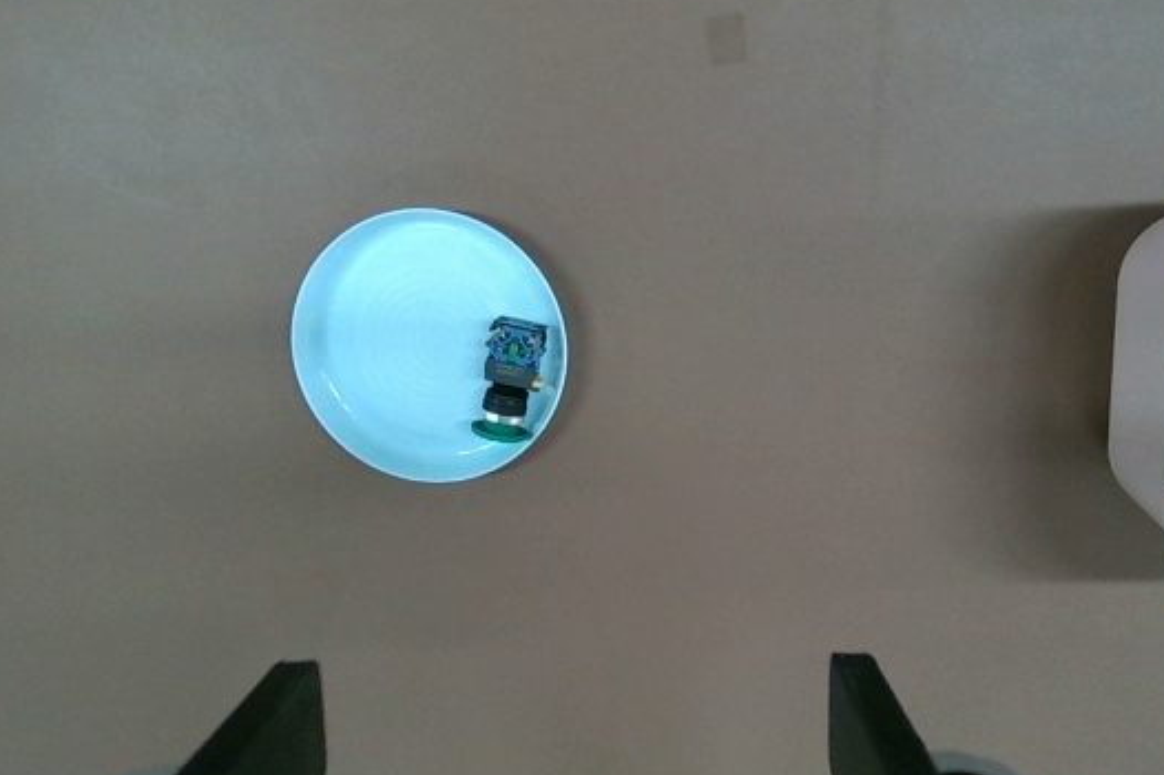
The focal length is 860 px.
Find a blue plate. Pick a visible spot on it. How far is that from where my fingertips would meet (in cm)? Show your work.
Where the fingertips would meet: at (581, 672), depth ≈ 16.4 cm
Blue plate: at (399, 304), depth ≈ 57.6 cm
Forward = object depth − fingertip depth = 57.6 − 16.4 = 41.2 cm
Right of the fingertips ≈ -14.8 cm
Down from the fingertips ≈ -9.2 cm
Total distance = √(forward² + right² + down²) = √(41.2² + (-14.8)² + (-9.2)²) = 44.7 cm
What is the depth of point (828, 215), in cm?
54.9
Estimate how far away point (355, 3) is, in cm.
54.0
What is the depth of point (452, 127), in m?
0.55
